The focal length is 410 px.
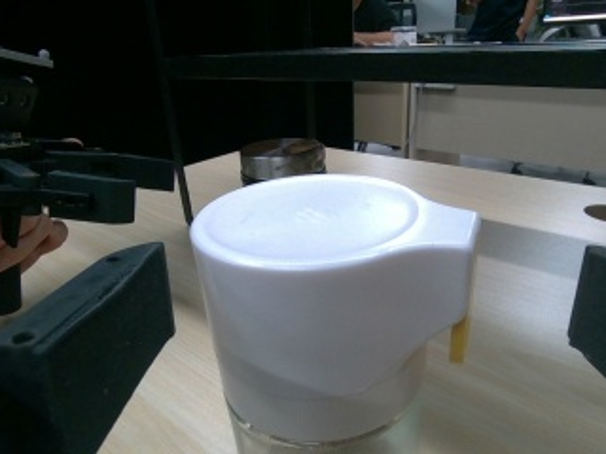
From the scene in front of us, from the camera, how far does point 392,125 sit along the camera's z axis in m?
1.794

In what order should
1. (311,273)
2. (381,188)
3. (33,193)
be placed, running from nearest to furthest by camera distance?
(311,273) → (381,188) → (33,193)

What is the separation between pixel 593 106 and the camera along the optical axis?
4.445 feet

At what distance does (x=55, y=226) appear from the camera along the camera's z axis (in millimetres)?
352

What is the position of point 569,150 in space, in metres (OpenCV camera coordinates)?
(0.984, -0.284, 1.452)

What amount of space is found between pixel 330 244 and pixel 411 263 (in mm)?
17

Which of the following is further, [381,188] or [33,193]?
[33,193]

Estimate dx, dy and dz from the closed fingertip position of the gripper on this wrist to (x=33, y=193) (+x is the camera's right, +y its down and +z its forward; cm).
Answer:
(-18.2, -2.9, 15.1)

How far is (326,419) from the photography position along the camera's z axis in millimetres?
98

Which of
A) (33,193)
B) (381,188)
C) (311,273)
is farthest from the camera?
(33,193)

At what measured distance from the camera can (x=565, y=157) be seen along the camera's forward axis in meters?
1.470

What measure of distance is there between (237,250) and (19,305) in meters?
0.336

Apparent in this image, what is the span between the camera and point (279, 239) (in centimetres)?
9.1

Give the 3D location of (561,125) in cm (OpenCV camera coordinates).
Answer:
(94.7, -37.2, 144.0)

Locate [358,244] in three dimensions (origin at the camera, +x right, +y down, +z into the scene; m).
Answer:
(0.012, 0.004, 0.085)

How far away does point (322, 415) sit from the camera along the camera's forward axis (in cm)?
9.8

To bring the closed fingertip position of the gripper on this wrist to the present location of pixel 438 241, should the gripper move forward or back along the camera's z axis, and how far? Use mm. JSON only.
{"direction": "back", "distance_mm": 27}

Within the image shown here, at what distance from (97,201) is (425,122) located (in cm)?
169.4

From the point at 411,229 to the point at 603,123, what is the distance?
1661mm

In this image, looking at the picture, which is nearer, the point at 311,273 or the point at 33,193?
the point at 311,273

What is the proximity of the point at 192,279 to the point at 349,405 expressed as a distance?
322 mm

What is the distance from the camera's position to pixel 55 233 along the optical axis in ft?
1.146

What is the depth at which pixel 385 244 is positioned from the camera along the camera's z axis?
8.4cm

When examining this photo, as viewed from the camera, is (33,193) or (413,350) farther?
(33,193)

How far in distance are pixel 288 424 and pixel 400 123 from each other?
178.8 cm

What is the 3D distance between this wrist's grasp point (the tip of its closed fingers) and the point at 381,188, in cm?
2.1
